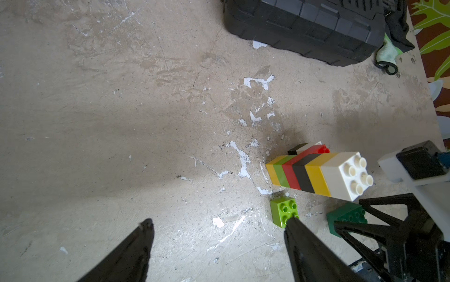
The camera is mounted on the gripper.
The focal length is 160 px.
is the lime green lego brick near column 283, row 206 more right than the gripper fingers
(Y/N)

Y.

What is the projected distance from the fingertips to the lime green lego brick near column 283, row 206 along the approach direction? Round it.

4 inches.

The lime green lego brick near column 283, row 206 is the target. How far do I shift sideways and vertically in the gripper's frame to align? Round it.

Right by 3 inches, down by 4 inches.

